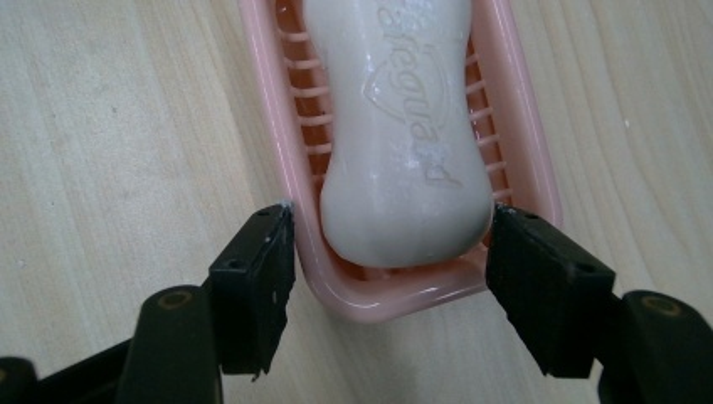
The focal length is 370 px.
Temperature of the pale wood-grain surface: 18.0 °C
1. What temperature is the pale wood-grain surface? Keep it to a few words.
18.0 °C
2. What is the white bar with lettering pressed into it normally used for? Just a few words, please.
Washing hands and body
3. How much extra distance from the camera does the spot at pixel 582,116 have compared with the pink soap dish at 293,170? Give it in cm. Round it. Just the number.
5
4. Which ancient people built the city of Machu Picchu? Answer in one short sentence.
The Inca built Machu Picchu.
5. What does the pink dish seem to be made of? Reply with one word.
Plastic
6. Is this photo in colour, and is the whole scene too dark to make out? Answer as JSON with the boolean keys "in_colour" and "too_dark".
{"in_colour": true, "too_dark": false}
